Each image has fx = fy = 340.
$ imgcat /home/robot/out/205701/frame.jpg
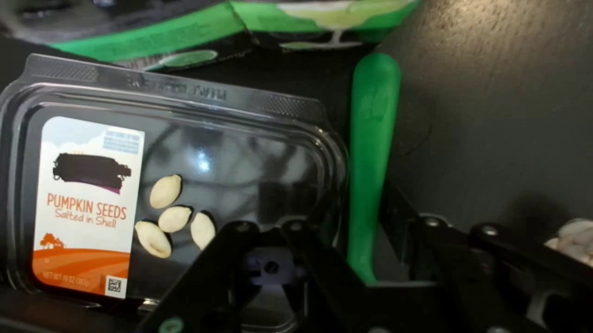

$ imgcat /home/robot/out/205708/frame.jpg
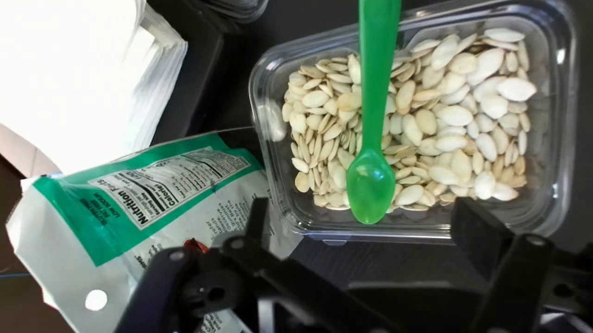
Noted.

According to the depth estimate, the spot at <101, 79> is 0.264 m from the camera.
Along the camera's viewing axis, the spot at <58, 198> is 0.176 m out.
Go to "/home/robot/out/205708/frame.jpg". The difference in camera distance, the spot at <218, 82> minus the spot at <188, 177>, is 0.047 m.
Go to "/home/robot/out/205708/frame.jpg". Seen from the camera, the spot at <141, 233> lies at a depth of 0.203 m.
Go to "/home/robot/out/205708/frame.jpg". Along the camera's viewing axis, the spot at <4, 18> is 0.275 m out.
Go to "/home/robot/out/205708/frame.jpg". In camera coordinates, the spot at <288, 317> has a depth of 0.101 m.
